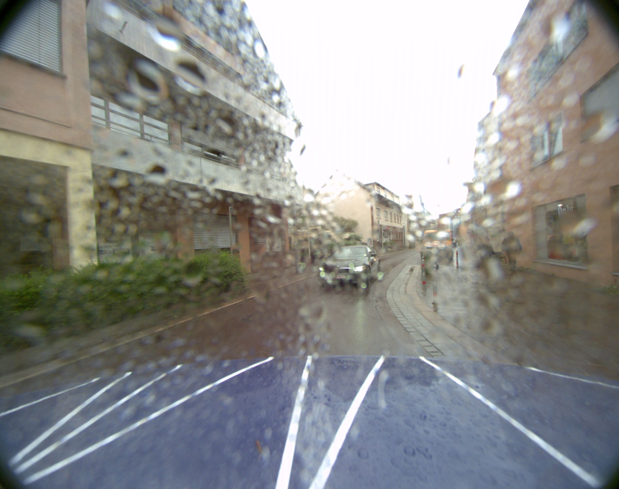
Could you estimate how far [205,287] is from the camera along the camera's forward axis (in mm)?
5793

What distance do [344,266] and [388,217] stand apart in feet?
86.1

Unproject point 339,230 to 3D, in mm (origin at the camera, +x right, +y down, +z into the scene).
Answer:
(3299, -1857, 24773)

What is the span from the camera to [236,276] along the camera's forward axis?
6519mm

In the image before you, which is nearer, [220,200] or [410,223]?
[220,200]

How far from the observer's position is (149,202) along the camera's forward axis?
7643 millimetres

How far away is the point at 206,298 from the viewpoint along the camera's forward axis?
5.95 meters

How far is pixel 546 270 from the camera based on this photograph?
327 inches

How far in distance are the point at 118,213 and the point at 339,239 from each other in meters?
18.1

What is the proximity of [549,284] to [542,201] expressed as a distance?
3.17 m

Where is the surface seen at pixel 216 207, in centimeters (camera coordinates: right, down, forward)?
(-419, -176, 969)

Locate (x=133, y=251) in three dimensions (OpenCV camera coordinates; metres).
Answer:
(-5.79, 0.15, 7.12)

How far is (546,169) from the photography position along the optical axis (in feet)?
26.3

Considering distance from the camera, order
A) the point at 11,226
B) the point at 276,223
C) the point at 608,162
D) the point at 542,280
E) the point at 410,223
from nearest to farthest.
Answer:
1. the point at 608,162
2. the point at 11,226
3. the point at 542,280
4. the point at 276,223
5. the point at 410,223

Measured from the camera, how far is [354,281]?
7.66m

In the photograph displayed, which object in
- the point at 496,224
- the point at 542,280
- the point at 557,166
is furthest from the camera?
the point at 496,224

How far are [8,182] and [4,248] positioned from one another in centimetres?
259

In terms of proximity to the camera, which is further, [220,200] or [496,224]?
[496,224]

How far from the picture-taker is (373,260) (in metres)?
9.26

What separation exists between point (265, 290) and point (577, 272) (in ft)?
32.9

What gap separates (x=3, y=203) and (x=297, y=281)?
8565 mm

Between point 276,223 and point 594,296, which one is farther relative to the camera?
point 276,223

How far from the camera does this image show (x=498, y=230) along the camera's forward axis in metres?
15.1
